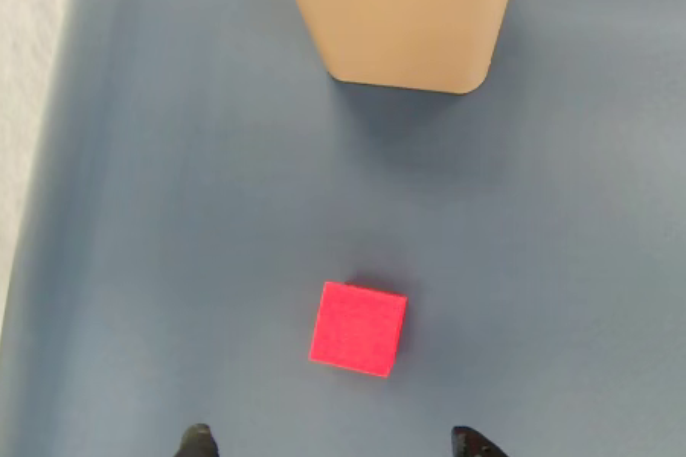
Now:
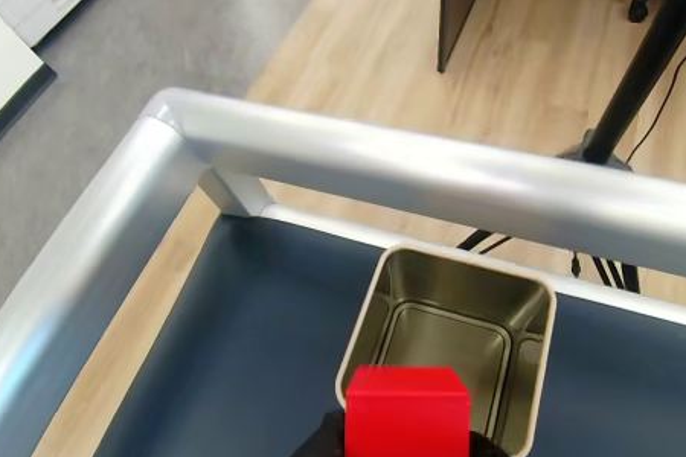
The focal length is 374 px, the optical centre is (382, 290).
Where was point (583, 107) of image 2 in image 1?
out of view
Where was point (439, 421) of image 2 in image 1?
moved
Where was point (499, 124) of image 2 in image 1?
out of view
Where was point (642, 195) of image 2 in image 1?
out of view
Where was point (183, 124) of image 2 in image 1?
out of view
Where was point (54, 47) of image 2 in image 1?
out of view
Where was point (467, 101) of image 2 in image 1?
out of view
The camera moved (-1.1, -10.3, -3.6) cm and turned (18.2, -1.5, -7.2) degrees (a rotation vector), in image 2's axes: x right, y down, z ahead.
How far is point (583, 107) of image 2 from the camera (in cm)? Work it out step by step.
Same point in image 1: out of view, so can't triangulate
Depth ≈ 93.5 cm
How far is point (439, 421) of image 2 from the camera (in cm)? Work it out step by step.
Same point in image 1: it moved, so can't triangulate
Depth ≈ 11.2 cm
